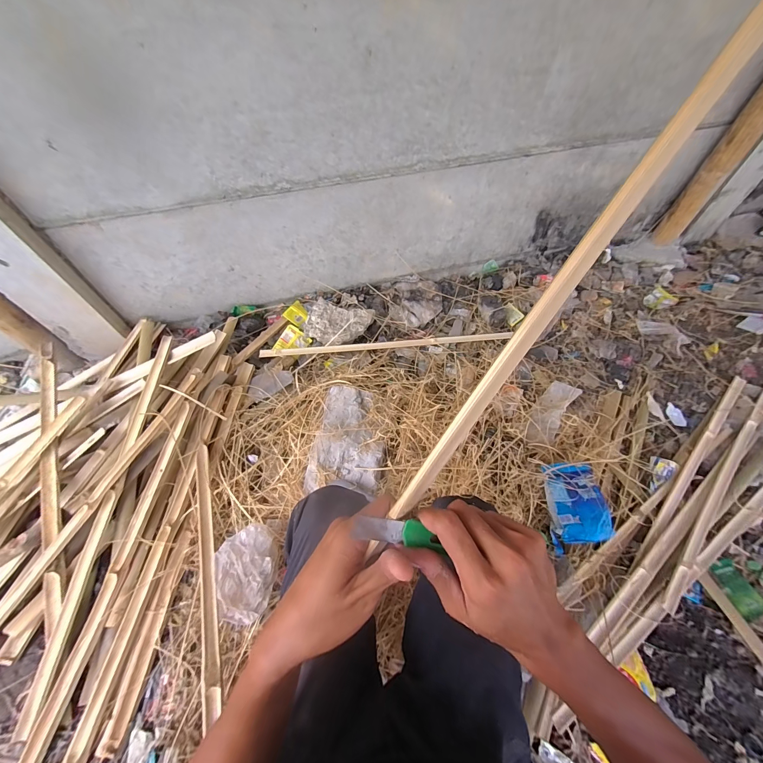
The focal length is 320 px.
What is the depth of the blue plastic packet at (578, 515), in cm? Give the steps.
Edge pixels: (550, 464), (563, 554)
Physical span ~ 22.6 cm
Span in pixels = sqrt((563 - 550)**2 + (554 - 464)**2) = 91 px
Depth = focal length * physical span / span in pixels = 320 * 22.6 / 91 = 79.5 cm
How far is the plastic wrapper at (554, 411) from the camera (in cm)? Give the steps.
Edge pixels: (566, 383), (531, 443)
Physical span ~ 21.0 cm
Span in pixels = sqrt((566 - 531)**2 + (443 - 383)**2) = 69 px
Depth = focal length * physical span / span in pixels = 320 * 21.0 / 69 = 97.4 cm
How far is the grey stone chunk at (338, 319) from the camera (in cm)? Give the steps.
Edge pixels: (305, 321), (373, 321)
Physical span ~ 24.0 cm
Span in pixels = 373 - 305 = 68 px
Depth = focal length * physical span / span in pixels = 320 * 24.0 / 68 = 112.9 cm
